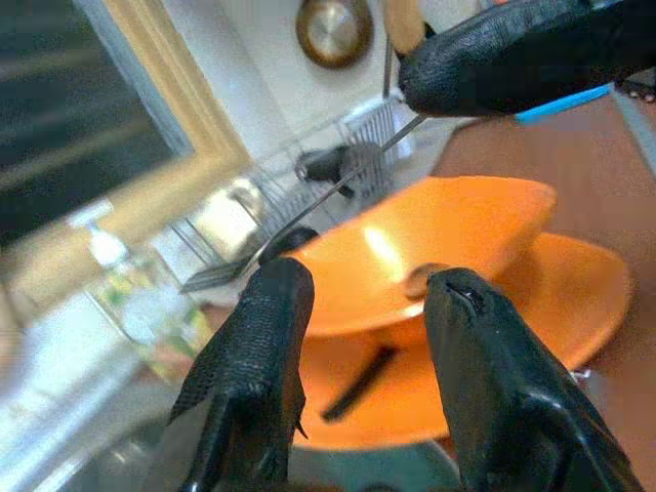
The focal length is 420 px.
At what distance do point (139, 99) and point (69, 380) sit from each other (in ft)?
1.487

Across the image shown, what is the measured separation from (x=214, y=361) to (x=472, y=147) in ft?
1.955

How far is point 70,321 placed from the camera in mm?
458

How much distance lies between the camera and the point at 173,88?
2.256 ft

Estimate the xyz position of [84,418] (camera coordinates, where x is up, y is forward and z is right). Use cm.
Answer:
(-16.5, 40.4, -24.3)

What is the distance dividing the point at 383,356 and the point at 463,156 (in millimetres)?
399

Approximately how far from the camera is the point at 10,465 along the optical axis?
0.372 meters

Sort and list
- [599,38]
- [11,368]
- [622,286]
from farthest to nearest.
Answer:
1. [11,368]
2. [622,286]
3. [599,38]

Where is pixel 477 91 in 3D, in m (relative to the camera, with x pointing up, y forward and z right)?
(0.040, 0.104, 0.036)

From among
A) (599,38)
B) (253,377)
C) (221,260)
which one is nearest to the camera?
(253,377)

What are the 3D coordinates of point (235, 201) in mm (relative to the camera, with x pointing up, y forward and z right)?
(63, 541, -126)

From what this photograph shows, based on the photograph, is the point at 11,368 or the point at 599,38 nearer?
the point at 599,38

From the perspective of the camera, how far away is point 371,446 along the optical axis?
195 mm

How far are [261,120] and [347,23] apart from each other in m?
0.239

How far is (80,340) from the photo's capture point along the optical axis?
46.1cm

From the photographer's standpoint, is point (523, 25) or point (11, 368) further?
point (11, 368)

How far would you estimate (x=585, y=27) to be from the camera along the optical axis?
92mm

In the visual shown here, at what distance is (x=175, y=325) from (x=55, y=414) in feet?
0.487

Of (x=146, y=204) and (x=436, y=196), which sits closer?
(x=436, y=196)

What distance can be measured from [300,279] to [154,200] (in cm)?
56.4

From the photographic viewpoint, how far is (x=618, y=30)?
0.091 m

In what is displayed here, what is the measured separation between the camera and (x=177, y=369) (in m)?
0.421

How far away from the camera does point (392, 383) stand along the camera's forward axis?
0.238m
